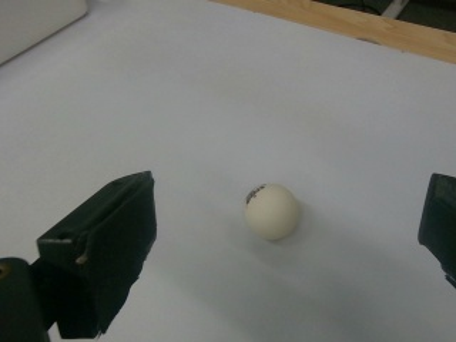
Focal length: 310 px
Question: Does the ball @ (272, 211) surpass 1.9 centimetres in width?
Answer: yep

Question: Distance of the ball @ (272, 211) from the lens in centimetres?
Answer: about 21 centimetres

